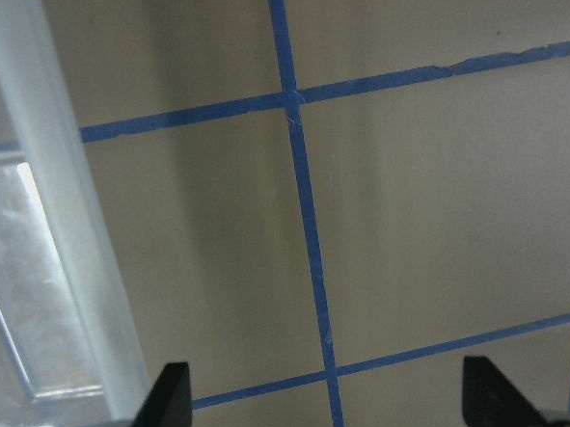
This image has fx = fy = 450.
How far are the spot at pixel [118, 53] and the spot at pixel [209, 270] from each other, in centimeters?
Looks like 16.3 centimeters.

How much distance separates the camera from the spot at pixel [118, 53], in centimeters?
Close to 27.9 centimeters.

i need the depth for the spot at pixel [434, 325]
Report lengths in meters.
About 0.388 meters.

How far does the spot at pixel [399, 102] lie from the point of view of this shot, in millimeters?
Around 313 millimeters.

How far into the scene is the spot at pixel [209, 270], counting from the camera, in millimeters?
About 341 millimeters.

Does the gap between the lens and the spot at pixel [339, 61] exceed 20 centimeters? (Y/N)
Y.

